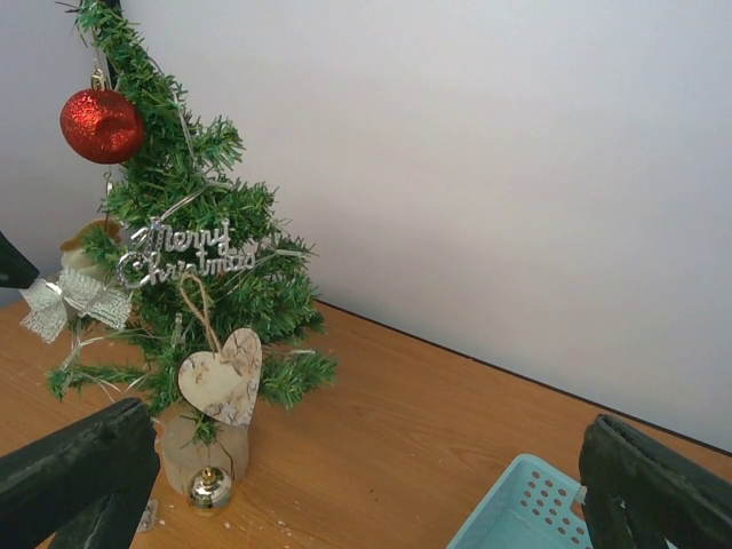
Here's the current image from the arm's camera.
Between pixel (161, 182) and pixel (507, 349), the one lying at greater depth is pixel (507, 349).
From the viewpoint of this photo, pixel (622, 169) is 558 millimeters away.
Measured in 3D, the distance from pixel (215, 295) to pixel (628, 325) is 570 millimeters.
Of pixel (215, 295) and pixel (582, 84), the more remote from the camera is pixel (582, 84).
The z-distance from the camera to pixel (628, 325) is 637 millimeters.
